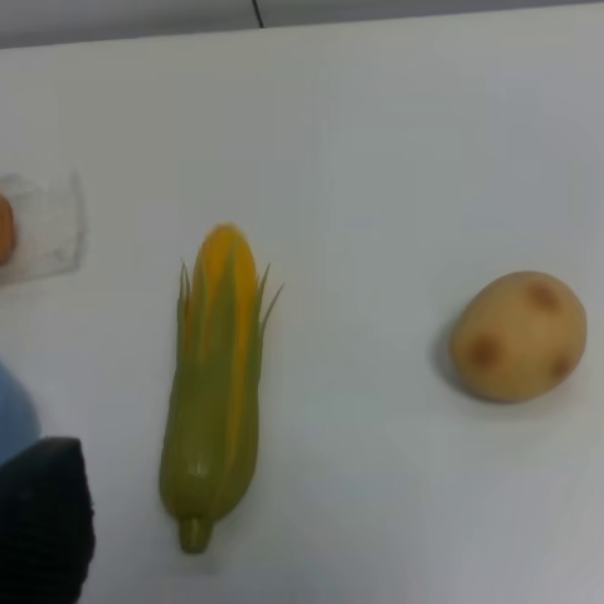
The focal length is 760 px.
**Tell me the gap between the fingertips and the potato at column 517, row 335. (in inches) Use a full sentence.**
The straight-line distance between the gripper tips and the potato at column 517, row 335 is 10.8 in.

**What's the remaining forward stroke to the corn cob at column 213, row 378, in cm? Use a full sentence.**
Looking down the gripper's axis, the fingertips are behind the corn cob at column 213, row 378 by 25.9 cm.

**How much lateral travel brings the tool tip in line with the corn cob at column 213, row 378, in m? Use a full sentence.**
The TCP must translate sideways to align with the corn cob at column 213, row 378, by 0.091 m left.

